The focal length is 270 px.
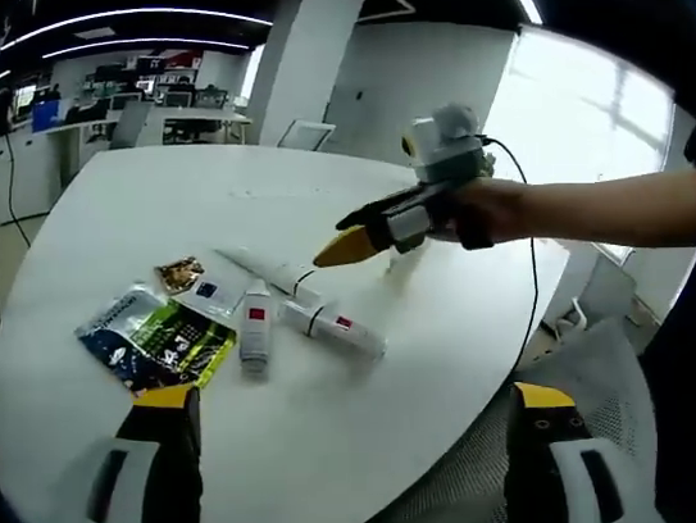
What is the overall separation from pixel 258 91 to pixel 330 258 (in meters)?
3.16

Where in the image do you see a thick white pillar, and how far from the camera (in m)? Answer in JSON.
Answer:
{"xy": [291, 63], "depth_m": 2.234}

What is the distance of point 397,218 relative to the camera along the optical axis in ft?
0.76

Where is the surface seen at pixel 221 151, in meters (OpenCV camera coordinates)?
(-0.464, -0.401, 0.856)

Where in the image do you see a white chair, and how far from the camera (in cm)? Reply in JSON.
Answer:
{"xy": [303, 136], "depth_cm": 131.4}

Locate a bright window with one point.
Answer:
(580,116)

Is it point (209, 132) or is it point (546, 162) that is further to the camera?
point (209, 132)

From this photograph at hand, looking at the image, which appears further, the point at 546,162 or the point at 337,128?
the point at 337,128

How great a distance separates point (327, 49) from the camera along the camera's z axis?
233.4cm

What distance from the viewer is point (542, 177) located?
75.06 inches

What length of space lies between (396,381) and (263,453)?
15.7 cm

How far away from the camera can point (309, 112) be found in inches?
108.65

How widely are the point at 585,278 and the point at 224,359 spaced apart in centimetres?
262.8

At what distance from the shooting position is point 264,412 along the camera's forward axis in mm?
198

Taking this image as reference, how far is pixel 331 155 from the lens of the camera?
125.4cm

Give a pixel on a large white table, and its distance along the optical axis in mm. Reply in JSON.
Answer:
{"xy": [323, 205], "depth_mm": 637}

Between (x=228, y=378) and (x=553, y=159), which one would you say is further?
(x=553, y=159)

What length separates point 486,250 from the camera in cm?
72.7

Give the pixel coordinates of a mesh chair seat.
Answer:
[450,499]

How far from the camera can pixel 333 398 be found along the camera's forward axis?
0.758 ft

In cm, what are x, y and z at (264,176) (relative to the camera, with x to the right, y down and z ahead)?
(-23.8, -24.3, 72.1)

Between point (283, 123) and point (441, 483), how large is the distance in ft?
10.26
